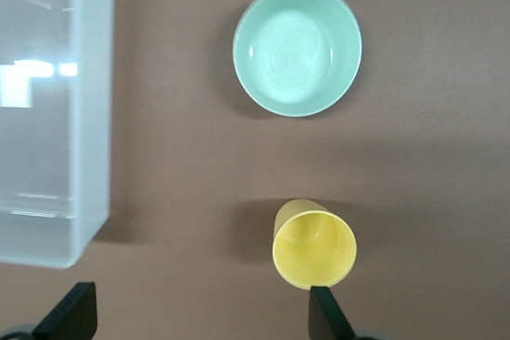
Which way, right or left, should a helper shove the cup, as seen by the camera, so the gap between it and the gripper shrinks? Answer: Left
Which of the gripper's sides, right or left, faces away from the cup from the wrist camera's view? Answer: Left
